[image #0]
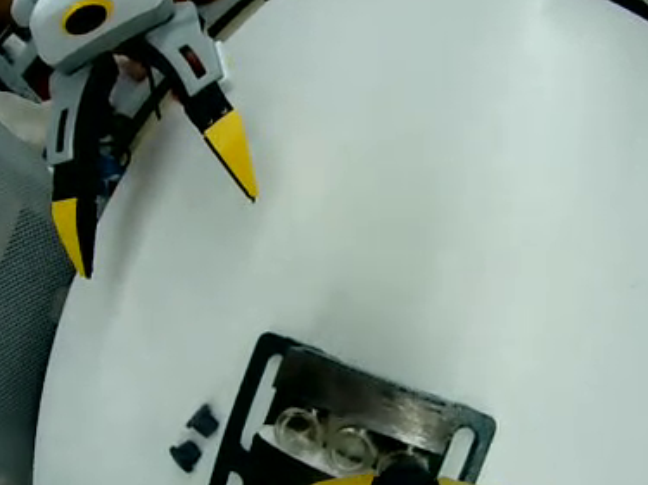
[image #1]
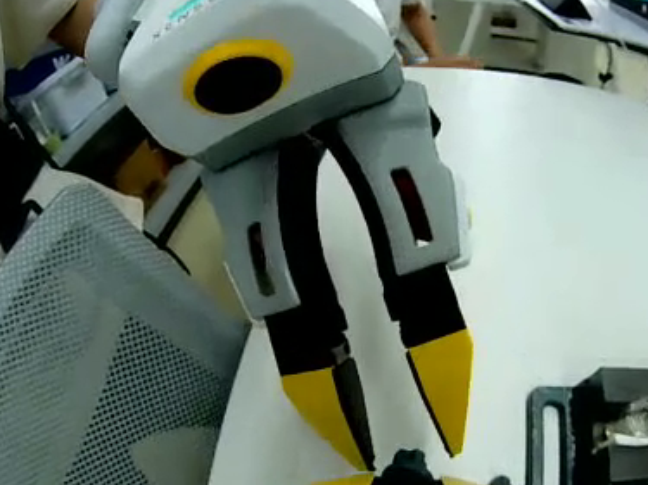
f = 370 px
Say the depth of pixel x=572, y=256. I'd say 23.3 cm.
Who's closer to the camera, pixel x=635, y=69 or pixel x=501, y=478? Pixel x=501, y=478 sits closer.
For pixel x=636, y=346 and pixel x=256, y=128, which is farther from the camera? Looks like pixel x=636, y=346.
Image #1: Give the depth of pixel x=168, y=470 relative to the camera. About 20.1 cm from the camera.
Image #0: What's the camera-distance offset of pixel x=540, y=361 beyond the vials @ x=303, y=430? Pixel x=540, y=361 is 3.1 cm farther back.
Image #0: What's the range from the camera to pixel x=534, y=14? Looks like 27.6 cm.
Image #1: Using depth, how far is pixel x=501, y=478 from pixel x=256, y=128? approx 19.1 cm
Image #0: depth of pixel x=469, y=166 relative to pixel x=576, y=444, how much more The gap is 7.4 cm.
